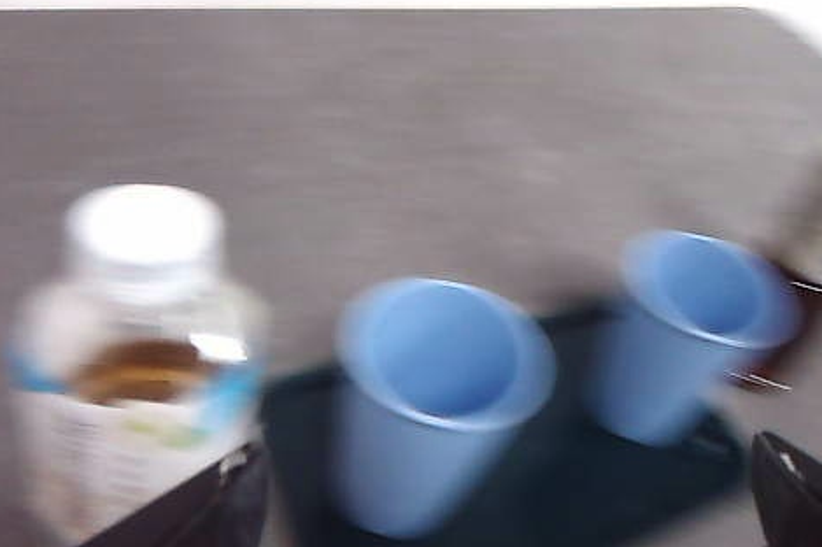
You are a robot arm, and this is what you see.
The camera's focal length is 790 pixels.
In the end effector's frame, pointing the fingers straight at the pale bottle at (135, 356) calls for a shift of 4.0 inches left and 1.0 inches down.
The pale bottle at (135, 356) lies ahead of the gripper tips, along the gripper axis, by 3.4 inches.
